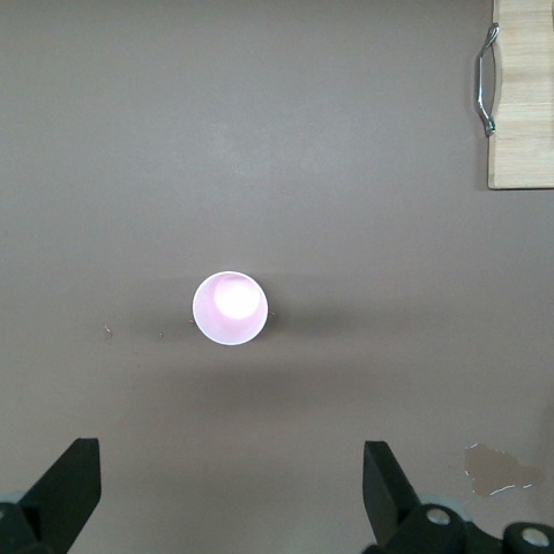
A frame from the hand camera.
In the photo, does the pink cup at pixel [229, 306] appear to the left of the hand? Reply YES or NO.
YES
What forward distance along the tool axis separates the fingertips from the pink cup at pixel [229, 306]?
14 in
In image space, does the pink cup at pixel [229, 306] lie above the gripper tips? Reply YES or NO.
YES
